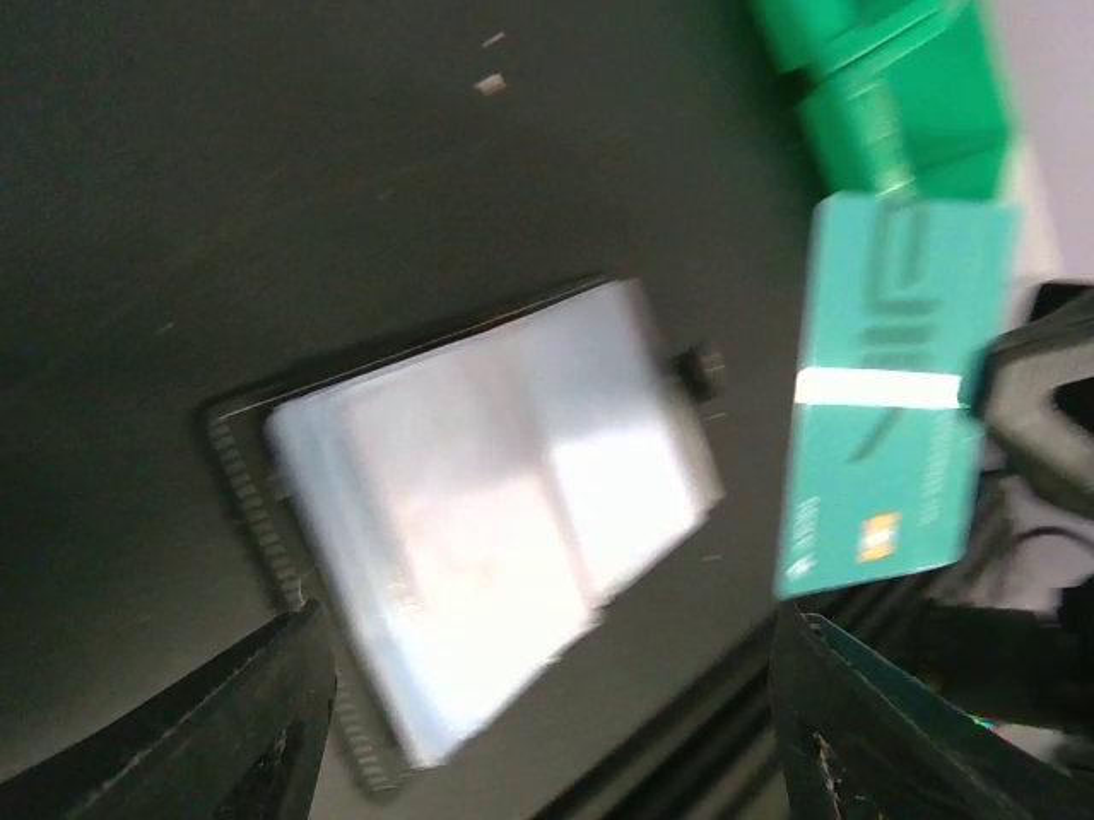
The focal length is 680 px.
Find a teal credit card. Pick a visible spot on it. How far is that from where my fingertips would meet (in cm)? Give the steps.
Where the fingertips would meet: at (553, 647), depth ≈ 9.6 cm
Teal credit card: at (910, 281), depth ≈ 14.0 cm
Ahead = object depth - fingertip depth = 14.0 - 9.6 = 4.4 cm
Right of the fingertips ≈ 7.5 cm
Down from the fingertips ≈ -6.1 cm
Total distance = √(ahead² + right² + down²) = √(4.4² + 7.5² + (-6.1)²) = 10.6 cm
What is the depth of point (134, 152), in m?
0.14
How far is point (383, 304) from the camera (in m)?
0.18
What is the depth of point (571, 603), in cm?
20.2
